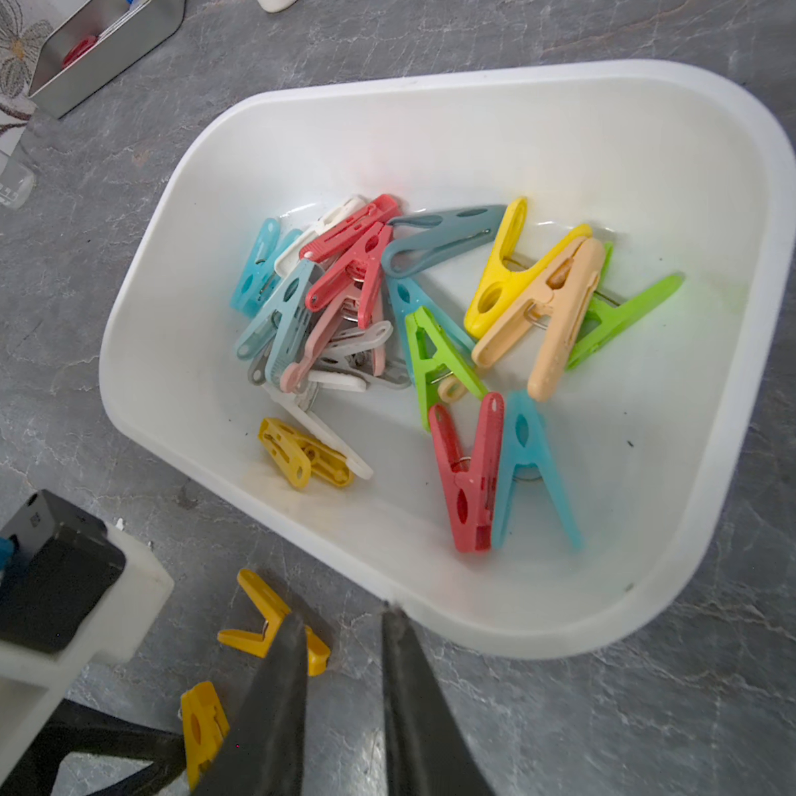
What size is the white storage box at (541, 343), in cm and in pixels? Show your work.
True size ≈ 24.6 cm
Endpoints: (156, 210), (751, 416)
Size in pixels = √((751 - 156)² + (416 - 210)²) = 630 px
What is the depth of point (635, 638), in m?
0.148
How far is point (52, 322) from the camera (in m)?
0.390
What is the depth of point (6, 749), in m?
0.129
